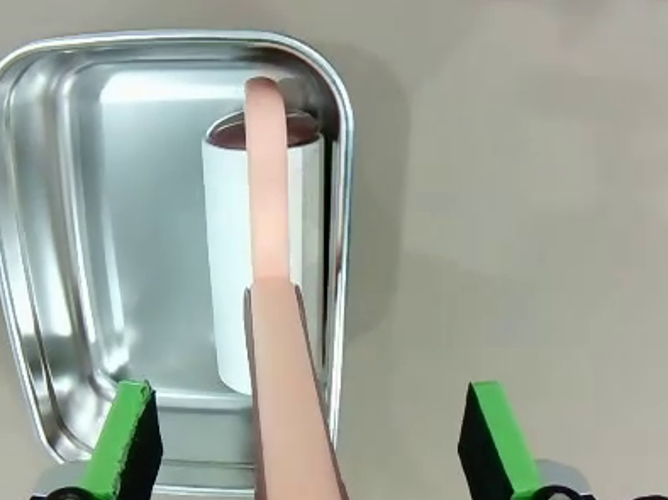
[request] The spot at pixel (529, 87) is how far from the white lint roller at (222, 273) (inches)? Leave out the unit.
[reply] 6
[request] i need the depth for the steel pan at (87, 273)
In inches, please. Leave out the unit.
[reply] 10
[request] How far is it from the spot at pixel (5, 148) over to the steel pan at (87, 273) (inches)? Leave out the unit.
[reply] 3
